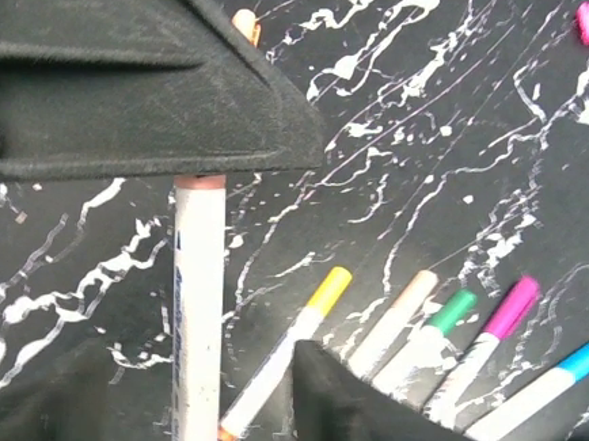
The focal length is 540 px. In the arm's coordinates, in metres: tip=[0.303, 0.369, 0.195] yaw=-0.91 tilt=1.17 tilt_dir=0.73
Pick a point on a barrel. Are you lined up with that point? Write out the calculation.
Barrel: at (197, 326)
Going straight down, the gripper lands at: (200, 348)
Error right in the image ≈ 0.002 m
Error up in the image ≈ 0.004 m
Image right, in the arm's axes = (cos(yaw), sin(yaw)) = (cos(-0.91), sin(-0.91)) = (0.614, -0.790)
Image up, in the arm's axes = (-sin(yaw), cos(yaw)) = (0.790, 0.614)
Move = error right × image right + error up × image up = 0.002 × (0.614, -0.790) + 0.004 × (0.790, 0.614) = (0.004, 0.001) m
Goal = tip + move = (0.303, 0.369) + (0.004, 0.001) = (0.307, 0.370) m
Distance to move = √(0.004² + 0.001²) = 0.004 m
Lined up (within 0.02 m)? 0.004 < 0.02, so yes
